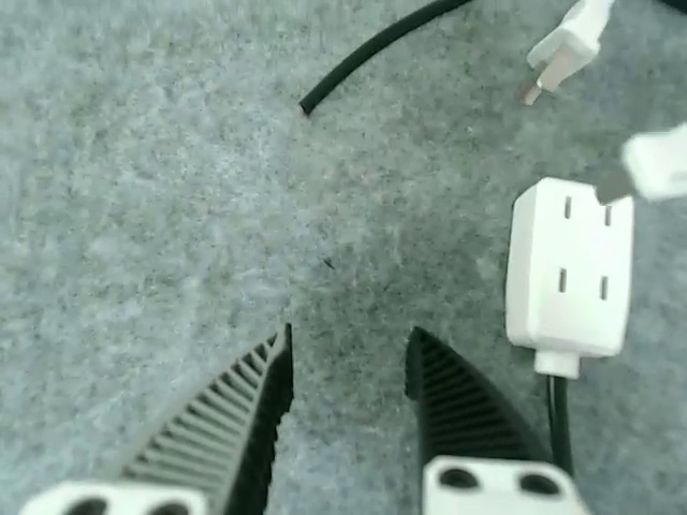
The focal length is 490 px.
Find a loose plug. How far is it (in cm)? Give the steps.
Position in the image: (564, 48)
Endpoints: (550, 32), (585, 66)
Apparent span = √((585 − 550)² + (66 − 32)²) = 49 px
Actual span ≈ 1.3 cm
Distance from the camera = focal length × actual span ÷ apparent span = 490 × 1.3 ÷ 49 = 13.0 cm
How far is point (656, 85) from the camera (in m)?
0.147
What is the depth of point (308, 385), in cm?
13.5
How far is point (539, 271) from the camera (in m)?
0.125
